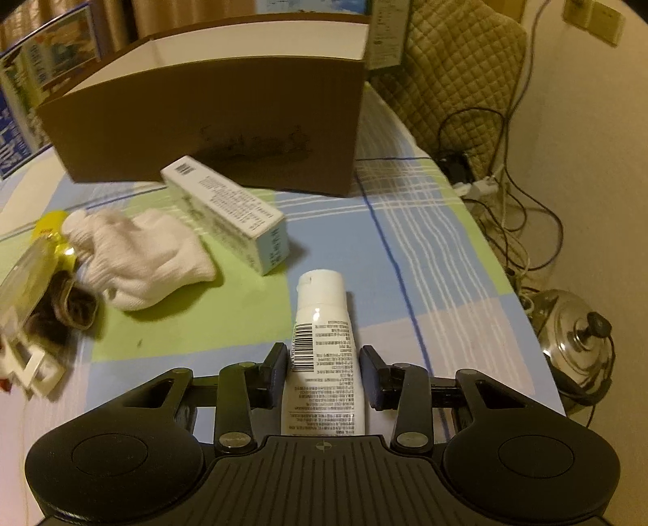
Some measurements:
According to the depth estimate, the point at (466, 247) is 22.3 centimetres from the camera.
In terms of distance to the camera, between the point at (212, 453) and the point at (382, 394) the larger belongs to the point at (382, 394).
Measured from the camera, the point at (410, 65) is 50.9 centimetres away.
